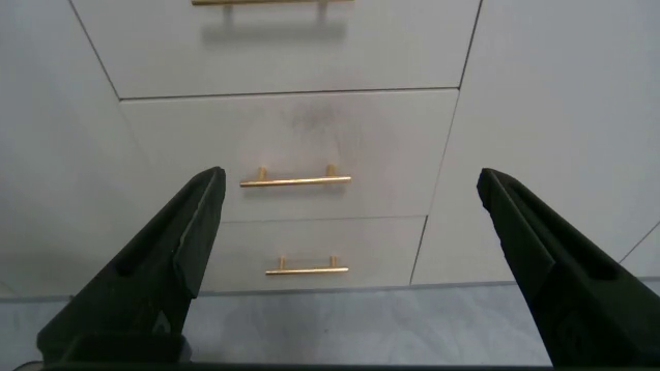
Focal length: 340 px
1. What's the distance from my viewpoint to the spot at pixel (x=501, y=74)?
About 40.9 centimetres.
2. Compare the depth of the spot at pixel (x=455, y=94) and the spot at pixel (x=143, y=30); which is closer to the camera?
The spot at pixel (x=143, y=30).
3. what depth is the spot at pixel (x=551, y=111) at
About 45.0 centimetres.
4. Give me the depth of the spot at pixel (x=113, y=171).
About 47.8 centimetres.
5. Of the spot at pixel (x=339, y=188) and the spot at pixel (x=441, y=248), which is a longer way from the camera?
The spot at pixel (x=441, y=248).
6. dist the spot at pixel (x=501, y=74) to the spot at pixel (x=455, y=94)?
About 5.8 centimetres.
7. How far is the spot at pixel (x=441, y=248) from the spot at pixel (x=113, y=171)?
About 58.0 centimetres.
